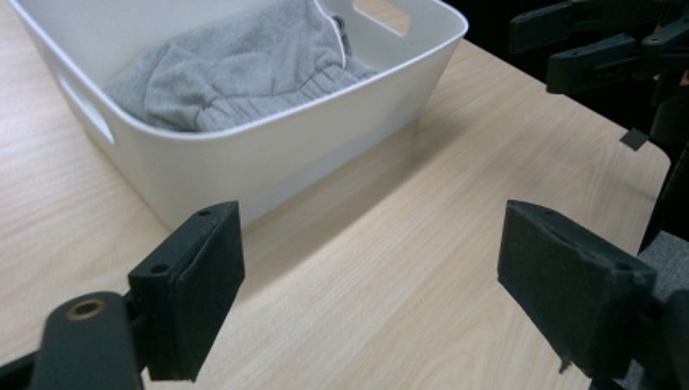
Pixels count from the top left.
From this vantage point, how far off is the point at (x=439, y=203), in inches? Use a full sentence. Along the camera's viewing axis, the point at (x=439, y=203) is 11.2 inches out.
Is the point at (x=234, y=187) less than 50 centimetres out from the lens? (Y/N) Y.
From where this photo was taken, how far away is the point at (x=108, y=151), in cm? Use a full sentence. From the lens, the point at (x=108, y=151) is about 22.9 centimetres away.
